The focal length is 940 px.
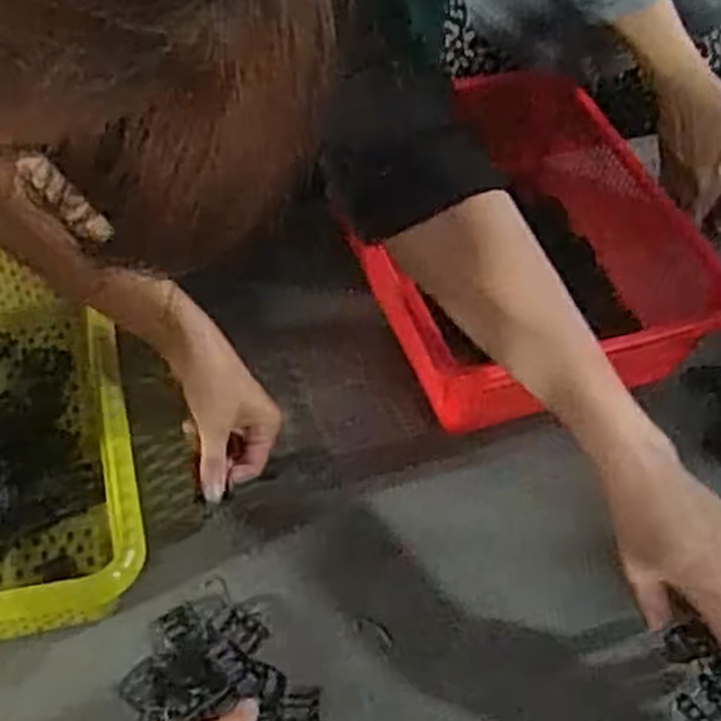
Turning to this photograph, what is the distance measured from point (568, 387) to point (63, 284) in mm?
350

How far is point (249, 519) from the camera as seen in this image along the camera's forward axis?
0.710 metres

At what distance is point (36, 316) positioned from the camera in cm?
82.7

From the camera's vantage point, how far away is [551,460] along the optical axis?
756mm

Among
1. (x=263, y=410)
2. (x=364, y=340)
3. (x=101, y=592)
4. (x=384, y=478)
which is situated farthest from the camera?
(x=364, y=340)

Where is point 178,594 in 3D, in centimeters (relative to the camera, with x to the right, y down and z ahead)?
(-12.9, 16.9, 66.8)

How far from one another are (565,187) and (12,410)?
0.588 meters

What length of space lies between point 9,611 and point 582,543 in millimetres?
410

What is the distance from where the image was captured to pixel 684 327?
0.716 m

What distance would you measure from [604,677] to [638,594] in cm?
6.9

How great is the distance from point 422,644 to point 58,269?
36.1cm

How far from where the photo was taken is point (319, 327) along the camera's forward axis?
2.814 ft

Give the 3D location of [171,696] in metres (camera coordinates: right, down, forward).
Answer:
(-0.125, 0.224, 0.616)

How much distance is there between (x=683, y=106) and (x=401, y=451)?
44.9cm

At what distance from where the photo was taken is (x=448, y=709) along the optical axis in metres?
0.628

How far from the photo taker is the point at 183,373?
2.118 ft

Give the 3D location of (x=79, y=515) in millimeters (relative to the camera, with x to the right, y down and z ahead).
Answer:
(-209, 117, 705)

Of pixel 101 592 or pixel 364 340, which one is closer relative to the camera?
pixel 101 592

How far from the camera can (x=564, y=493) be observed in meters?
0.736

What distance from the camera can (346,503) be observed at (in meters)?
0.727

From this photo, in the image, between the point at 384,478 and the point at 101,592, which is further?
the point at 384,478

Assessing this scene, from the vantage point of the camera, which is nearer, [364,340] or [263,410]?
[263,410]

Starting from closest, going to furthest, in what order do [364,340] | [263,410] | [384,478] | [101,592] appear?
[101,592] → [263,410] → [384,478] → [364,340]
